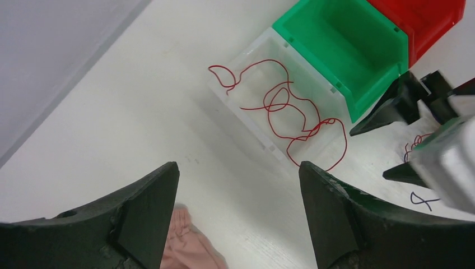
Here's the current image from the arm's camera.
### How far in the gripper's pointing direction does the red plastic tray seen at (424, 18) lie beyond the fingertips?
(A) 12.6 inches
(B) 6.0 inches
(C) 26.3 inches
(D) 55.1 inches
(A)

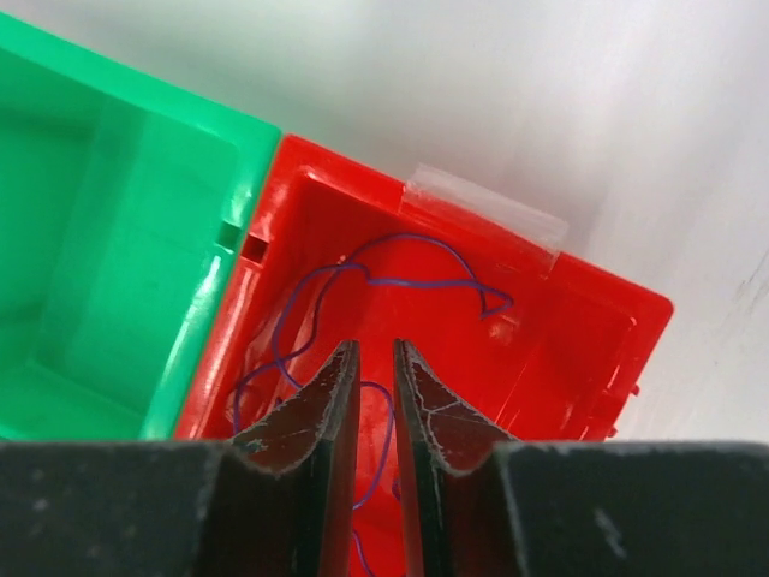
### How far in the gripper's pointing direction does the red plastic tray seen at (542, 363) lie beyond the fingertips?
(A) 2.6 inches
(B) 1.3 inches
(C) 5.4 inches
(B)

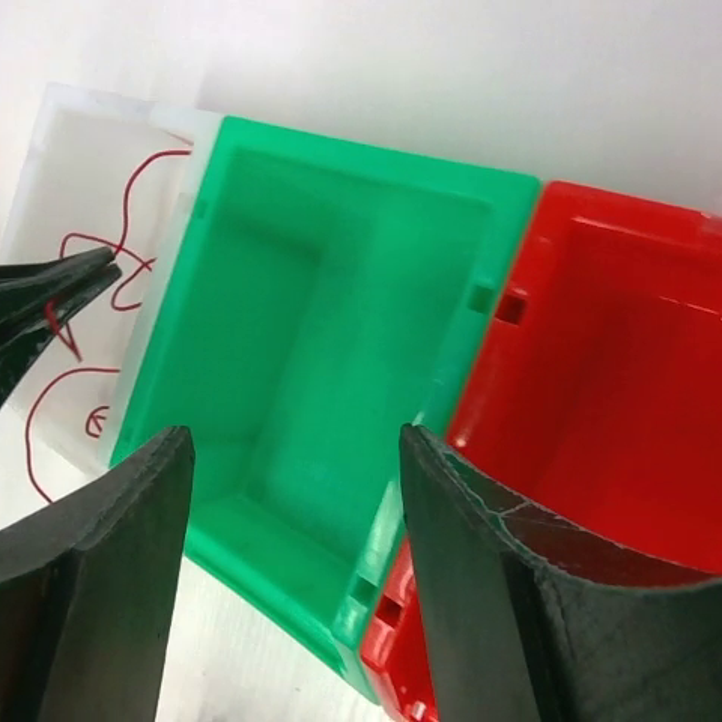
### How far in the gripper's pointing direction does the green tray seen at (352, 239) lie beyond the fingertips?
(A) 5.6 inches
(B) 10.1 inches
(A)

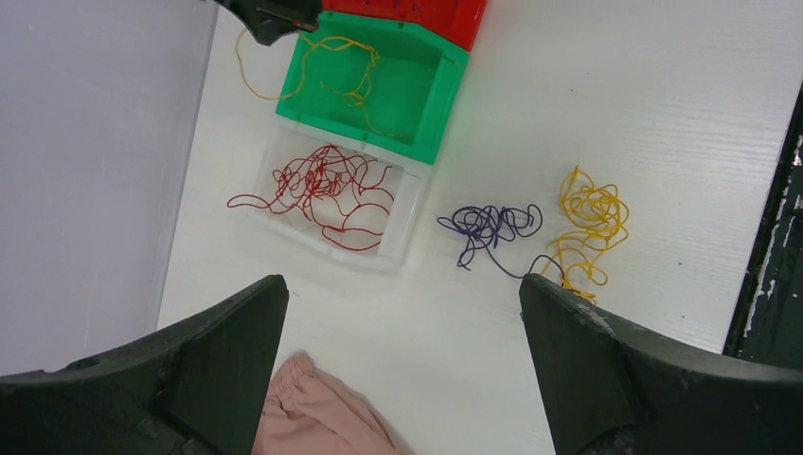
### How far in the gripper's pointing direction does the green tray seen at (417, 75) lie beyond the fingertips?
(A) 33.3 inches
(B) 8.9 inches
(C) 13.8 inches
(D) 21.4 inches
(C)

